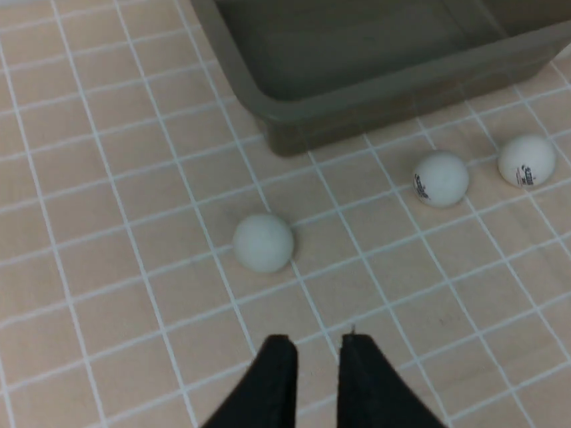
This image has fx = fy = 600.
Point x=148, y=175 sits 0.438 meters from the camera.
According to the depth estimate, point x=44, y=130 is 0.450 meters from the camera.
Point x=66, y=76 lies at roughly 0.475 meters from the camera.
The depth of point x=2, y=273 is 0.395 meters.
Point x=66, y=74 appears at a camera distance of 0.477 meters.
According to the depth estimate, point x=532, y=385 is 0.383 meters from the camera.
